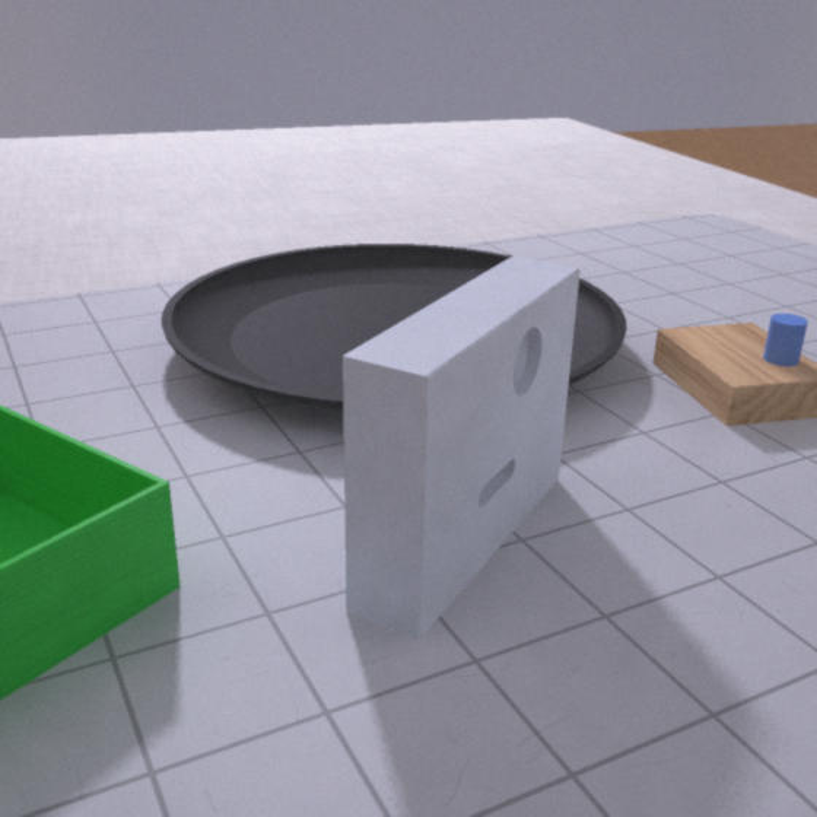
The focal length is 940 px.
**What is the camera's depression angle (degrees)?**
26°

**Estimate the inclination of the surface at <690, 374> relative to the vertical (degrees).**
0°

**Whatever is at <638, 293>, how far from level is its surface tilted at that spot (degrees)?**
0°

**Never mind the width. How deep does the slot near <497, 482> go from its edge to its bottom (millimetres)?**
4 millimeters

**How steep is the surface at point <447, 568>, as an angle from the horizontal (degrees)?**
90°

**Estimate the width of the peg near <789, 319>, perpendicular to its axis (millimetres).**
13 millimeters

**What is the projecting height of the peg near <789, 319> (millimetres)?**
17 millimeters

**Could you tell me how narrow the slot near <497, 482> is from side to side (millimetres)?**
6 millimeters

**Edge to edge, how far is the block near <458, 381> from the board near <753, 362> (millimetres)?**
80 millimeters

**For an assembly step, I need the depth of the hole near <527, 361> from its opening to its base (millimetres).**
4 millimeters

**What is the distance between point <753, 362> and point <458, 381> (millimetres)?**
187 millimeters

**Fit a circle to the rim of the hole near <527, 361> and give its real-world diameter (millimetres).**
19 millimeters

